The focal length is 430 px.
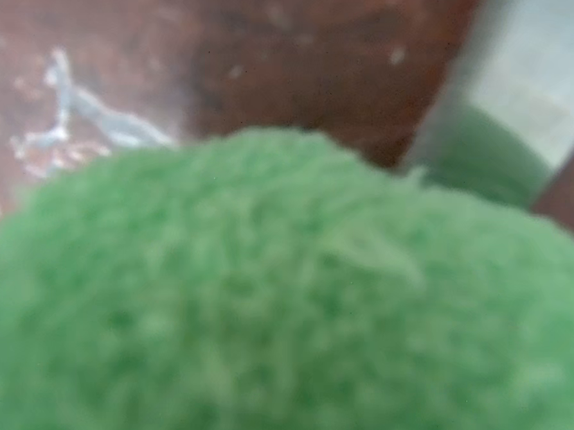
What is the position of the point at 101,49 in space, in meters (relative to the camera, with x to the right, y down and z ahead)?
(-0.022, -0.019, 0.059)

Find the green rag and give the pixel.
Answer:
(236,382)

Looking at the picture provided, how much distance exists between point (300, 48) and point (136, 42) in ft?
0.07

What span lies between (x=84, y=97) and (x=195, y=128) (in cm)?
1.5

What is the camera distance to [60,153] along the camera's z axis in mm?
71

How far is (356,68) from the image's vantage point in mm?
51

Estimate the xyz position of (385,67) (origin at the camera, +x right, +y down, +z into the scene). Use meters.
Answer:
(0.012, -0.016, 0.049)

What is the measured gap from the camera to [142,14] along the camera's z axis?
2.16 inches

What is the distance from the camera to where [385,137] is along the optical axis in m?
0.06

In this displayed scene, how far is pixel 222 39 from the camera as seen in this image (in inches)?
2.11

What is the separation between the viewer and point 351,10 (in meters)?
0.05

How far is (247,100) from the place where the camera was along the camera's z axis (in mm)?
57

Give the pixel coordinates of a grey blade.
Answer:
(570, 15)

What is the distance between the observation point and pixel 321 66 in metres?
0.05
